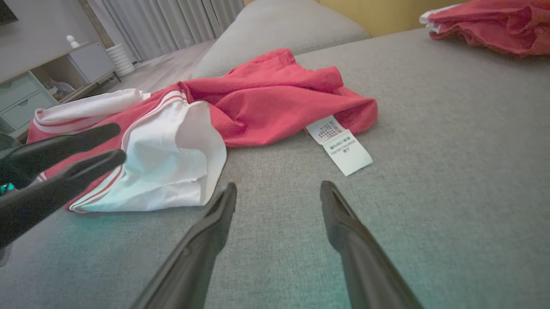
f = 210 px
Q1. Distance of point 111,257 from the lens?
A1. 16.2 cm

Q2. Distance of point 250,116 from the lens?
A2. 20.8 cm

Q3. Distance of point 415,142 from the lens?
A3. 16.3 cm

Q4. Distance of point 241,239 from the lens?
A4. 14.6 cm

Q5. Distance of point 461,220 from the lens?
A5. 12.3 cm

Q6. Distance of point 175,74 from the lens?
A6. 216.3 cm

